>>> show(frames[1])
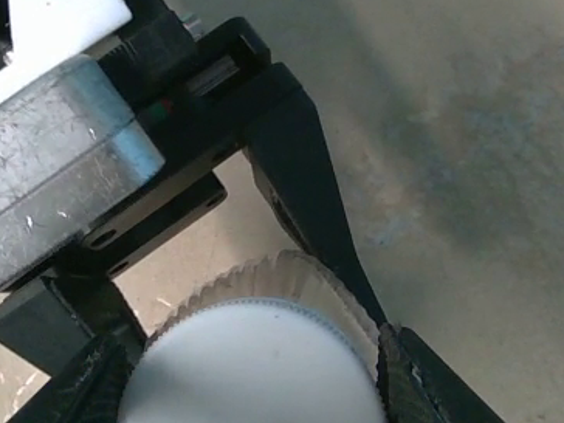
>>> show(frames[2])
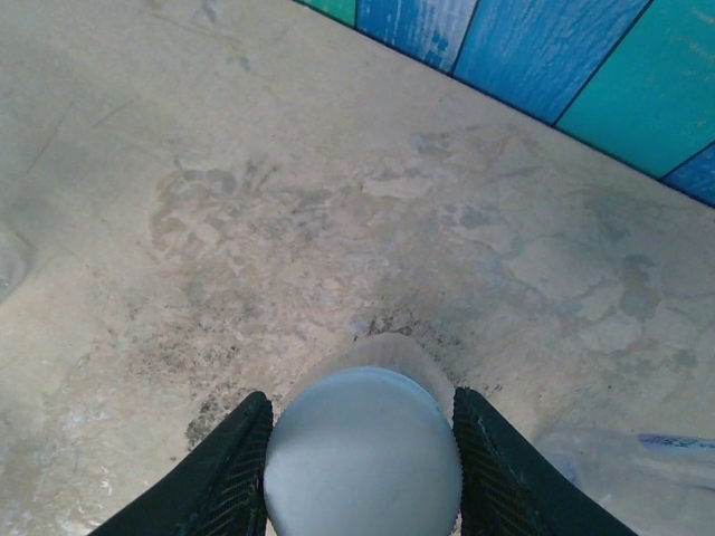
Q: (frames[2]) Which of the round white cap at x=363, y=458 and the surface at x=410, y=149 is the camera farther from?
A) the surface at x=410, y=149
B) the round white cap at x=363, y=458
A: A) the surface at x=410, y=149
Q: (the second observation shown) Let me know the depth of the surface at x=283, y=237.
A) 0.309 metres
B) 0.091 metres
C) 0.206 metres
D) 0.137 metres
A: A) 0.309 metres
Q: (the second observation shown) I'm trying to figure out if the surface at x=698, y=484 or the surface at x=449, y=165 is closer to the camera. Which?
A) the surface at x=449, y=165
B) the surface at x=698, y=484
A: B) the surface at x=698, y=484
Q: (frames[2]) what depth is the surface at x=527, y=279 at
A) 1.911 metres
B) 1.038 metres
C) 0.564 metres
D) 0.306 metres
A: D) 0.306 metres
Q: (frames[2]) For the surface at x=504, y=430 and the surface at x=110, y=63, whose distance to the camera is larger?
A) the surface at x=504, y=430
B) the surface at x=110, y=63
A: B) the surface at x=110, y=63
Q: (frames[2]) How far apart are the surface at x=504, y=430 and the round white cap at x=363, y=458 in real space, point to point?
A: 0.026 metres.
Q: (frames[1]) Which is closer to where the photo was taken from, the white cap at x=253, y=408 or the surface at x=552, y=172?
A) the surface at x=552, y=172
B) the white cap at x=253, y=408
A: B) the white cap at x=253, y=408
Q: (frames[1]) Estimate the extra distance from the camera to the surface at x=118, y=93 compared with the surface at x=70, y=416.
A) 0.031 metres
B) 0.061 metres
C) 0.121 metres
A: A) 0.031 metres
